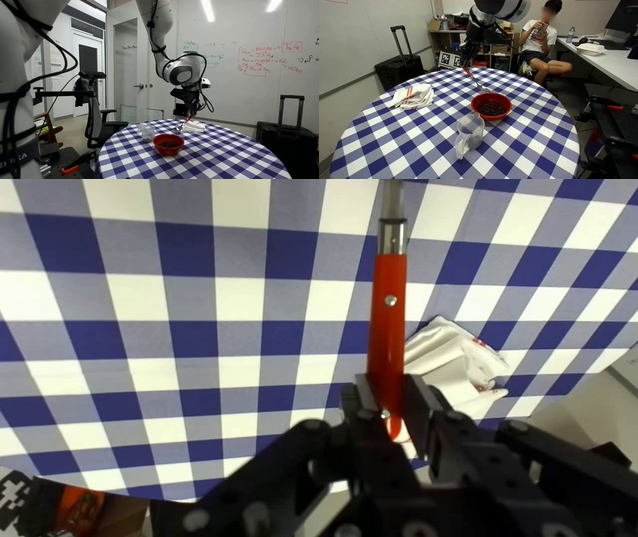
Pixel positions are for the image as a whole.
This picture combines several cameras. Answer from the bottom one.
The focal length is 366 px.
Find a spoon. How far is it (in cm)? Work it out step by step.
Location: (387, 328)
Opposite edges: (371, 307), (405, 309)
Span in pixels = sqrt((405 - 371)^2 + (309 - 307)^2) = 34 px
Actual span ≈ 1.5 cm
Depth = focal length * actual span / span in pixels = 366 * 1.5 / 34 = 16.1 cm
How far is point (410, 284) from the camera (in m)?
0.346
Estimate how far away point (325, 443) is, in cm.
11.2
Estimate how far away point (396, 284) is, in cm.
15.5
